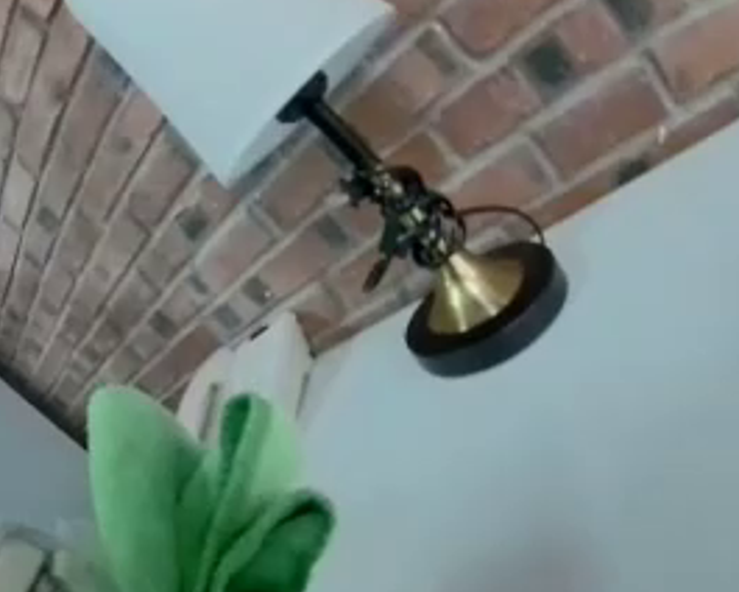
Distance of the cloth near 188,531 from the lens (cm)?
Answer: 8 cm
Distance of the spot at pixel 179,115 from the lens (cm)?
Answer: 25 cm
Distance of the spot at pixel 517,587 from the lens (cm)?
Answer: 17 cm
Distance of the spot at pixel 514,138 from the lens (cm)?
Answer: 40 cm
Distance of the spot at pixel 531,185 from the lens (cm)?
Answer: 41 cm
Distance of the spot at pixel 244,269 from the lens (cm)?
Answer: 51 cm
